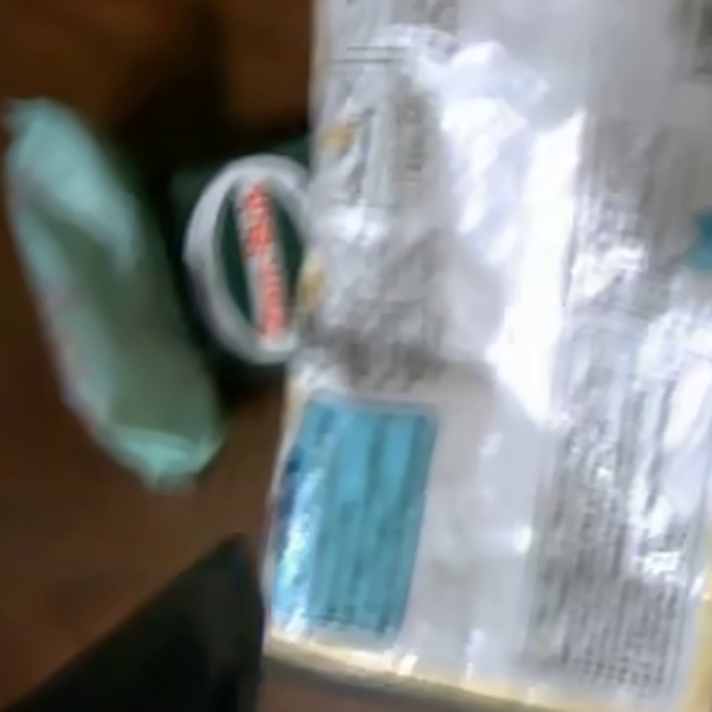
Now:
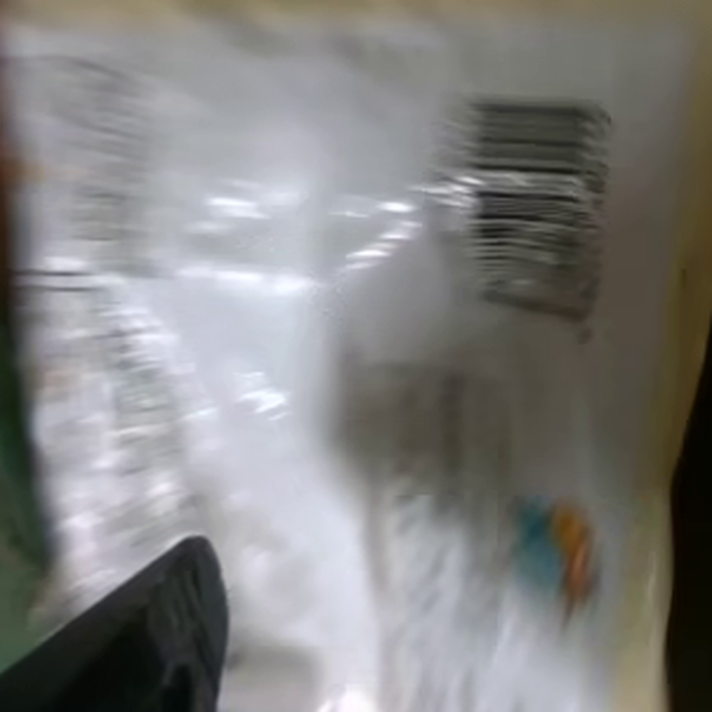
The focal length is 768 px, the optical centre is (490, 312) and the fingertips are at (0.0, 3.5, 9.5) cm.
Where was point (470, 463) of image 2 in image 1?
[663, 189]
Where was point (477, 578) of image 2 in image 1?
[656, 273]
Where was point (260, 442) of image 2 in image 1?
[505, 176]
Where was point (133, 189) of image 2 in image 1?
out of view
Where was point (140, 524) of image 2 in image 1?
[392, 249]
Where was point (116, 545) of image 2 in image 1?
[370, 267]
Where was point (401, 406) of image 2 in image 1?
[622, 149]
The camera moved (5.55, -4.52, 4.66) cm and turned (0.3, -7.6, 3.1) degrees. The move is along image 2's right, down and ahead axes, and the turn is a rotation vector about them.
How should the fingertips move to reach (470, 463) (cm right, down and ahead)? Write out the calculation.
Match in image 1: (663, 189)
Lens distortion: small
Corrected for the turn = (663, 189) rotated by (-0.3, 7.6, -3.1) degrees = (767, 176)
Parallax in x = 767 − 470 = 297 px
Pixels from centre = 767 − 490 = 277 px
Depth = (focal length × move right − pixels from centre × move ahead) / parallax = (768 × 5.55 − 277 × 4.66) / 297 = (4262.4 − 1290.82) / 297 = 2971.58 / 297 = 10.0 cm
Right of the camera = (x − centre x) × depth / focal length = (470 − 490) × 10.0 / 768 = -0.3 cm
Down from the camera = (y − centre y) × depth / focal length = (463 − 312) × 10.0 / 768 = 2.0 cm
From the fingertips = (right, down, depth) − fingertips = (-0.3, 2.0, 10.0) − (0.0, 3.5, 9.5) = (-0.3, -1.5, 0.5) cm
Between the fingers? maybe
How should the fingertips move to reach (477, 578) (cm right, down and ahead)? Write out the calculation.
Match in image 1: (656, 273)
Lens distortion: small
Corrected for the turn = (656, 273) rotated by (-0.3, 7.6, -3.1) degrees = (764, 264)
Parallax in y = 264 − 578 = -314 px
Pixels from centre = 264 − 312 = -48 px
Depth = (focal length × move down − pixels from centre × move ahead) / parallax = (768 × (-4.52) − (-48) × 4.66) / (-314) = (-3471.36 − (-223.68)) / (-314) = -3247.68 / (-314) = 10.3 cm
Right of the camera = (x − centre x) × depth / focal length = (477 − 490) × 10.3 / 768 = -0.2 cm
Down from the camera = (y − centre y) × depth / focal length = (578 − 312) × 10.3 / 768 = 3.6 cm
From the fingertips = (right, down, depth) − fingertips = (-0.2, 3.6, 10.3) − (0.0, 3.5, 9.5) = (-0.2, 0.1, 0.8) cm
Between the fingers? maybe
